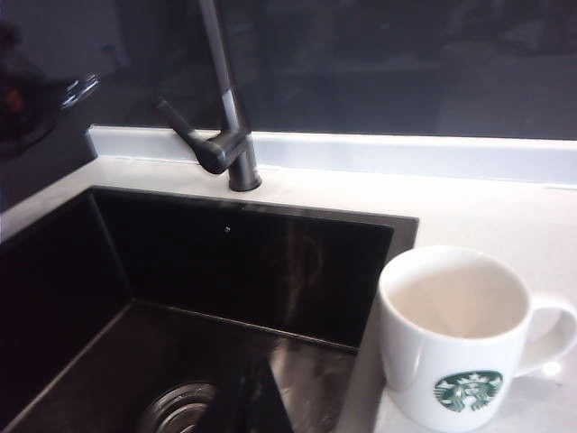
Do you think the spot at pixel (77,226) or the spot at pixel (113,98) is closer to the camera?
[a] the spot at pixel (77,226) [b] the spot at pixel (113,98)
[a]
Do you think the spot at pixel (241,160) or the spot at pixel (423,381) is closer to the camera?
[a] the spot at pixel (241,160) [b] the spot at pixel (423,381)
[b]
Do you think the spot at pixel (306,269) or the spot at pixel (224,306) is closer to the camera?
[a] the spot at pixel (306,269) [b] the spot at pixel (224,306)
[a]
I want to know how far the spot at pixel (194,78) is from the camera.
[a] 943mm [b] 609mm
[b]
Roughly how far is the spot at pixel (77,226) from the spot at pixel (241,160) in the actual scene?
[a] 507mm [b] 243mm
[b]
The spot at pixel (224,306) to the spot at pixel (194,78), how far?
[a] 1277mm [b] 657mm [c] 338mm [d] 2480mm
[c]
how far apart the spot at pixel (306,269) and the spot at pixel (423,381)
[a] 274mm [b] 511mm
[a]
